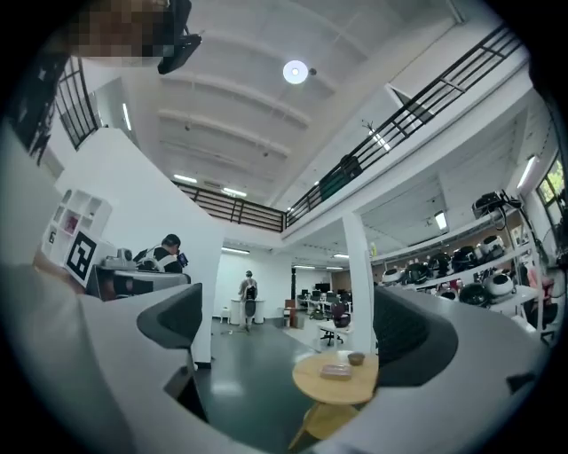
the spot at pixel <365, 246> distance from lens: 2.07 m
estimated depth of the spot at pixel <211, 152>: 5.50 m
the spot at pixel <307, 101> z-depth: 3.96 m
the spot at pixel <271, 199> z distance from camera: 7.11 m
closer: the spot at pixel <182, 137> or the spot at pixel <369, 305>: The spot at pixel <369, 305>
